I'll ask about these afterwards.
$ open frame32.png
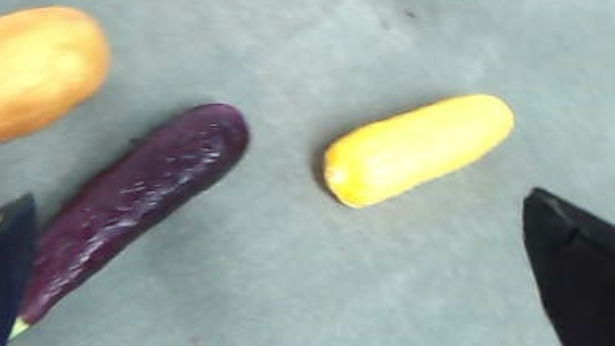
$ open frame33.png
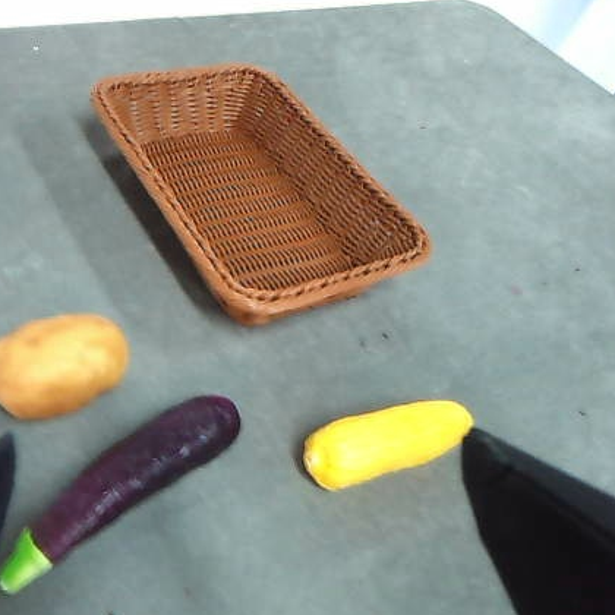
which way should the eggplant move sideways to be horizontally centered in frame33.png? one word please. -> Right
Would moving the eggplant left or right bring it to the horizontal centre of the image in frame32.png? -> Right
